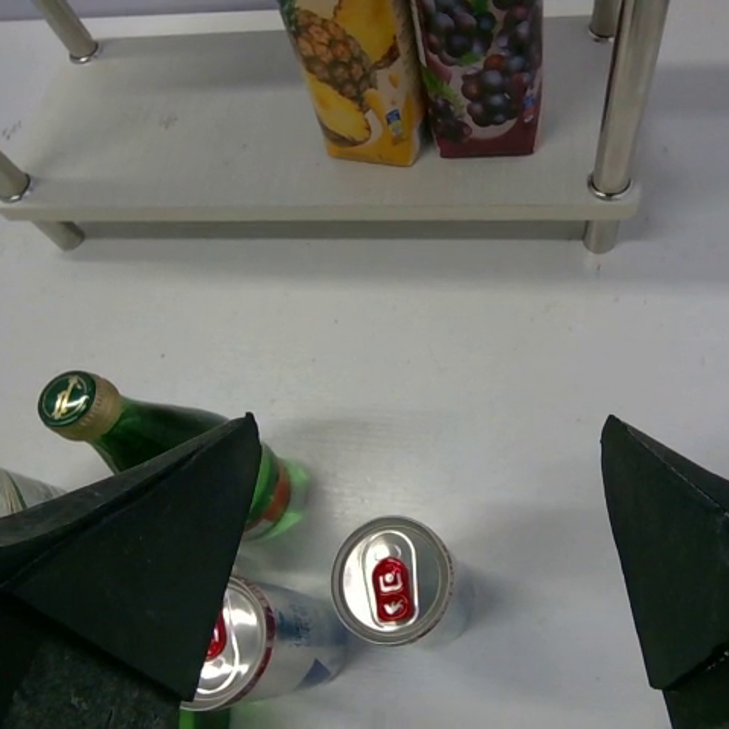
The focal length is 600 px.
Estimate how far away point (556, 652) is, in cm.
34.8
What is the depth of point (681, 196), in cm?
47.7
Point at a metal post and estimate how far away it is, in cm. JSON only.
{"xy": [623, 76], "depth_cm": 32.4}
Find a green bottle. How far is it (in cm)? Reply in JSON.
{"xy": [79, 403], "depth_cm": 24.0}
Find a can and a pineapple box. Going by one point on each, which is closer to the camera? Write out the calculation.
Can: at (400, 585), depth ≈ 24.7 cm
Pineapple box: at (353, 44), depth ≈ 34.6 cm
Comparison: 24.7 < 34.6
Closer: can
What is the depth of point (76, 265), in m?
0.517
